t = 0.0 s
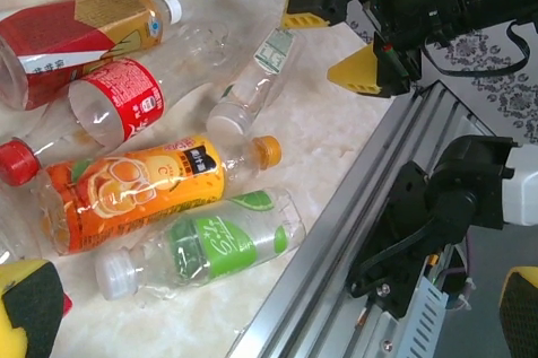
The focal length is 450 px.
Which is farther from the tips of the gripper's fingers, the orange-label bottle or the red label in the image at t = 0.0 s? The red label
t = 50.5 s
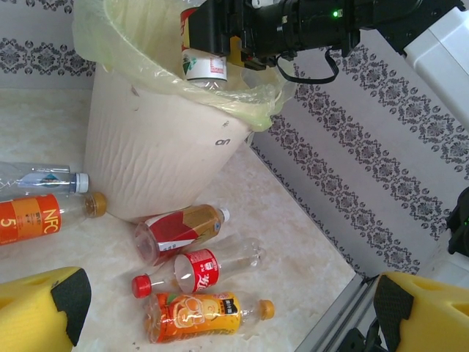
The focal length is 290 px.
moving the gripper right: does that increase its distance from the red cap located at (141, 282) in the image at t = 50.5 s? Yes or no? Yes
